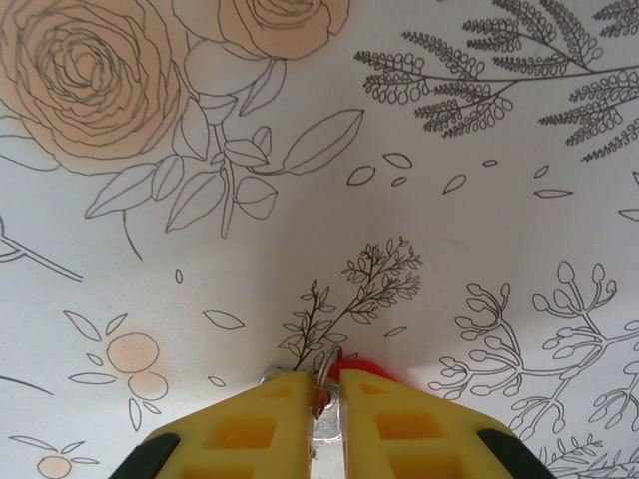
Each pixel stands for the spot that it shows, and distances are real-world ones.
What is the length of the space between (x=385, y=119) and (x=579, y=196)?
0.050 metres

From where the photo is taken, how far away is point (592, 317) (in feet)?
0.332

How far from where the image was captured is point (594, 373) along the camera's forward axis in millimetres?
106

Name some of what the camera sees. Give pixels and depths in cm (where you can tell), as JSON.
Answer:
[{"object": "table", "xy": [449, 250], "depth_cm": 9.3}, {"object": "red key", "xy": [363, 366]}]

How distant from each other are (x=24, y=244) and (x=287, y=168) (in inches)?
2.42

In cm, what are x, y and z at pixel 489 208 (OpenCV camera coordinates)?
(3.9, -0.7, 9.1)

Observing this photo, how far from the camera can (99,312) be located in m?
0.092

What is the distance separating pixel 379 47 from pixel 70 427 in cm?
12.0

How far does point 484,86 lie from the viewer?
8.3cm

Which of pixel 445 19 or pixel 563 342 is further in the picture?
pixel 563 342

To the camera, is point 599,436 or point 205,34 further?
point 599,436

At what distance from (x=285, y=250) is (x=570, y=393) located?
0.089 meters

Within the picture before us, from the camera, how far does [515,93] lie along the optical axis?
0.084m

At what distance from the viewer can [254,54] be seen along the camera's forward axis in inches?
3.09

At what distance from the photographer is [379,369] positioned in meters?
0.101

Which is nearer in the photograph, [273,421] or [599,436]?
[273,421]

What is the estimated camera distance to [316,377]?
0.100m

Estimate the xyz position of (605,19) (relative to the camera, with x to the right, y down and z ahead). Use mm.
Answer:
(59, -46, 81)
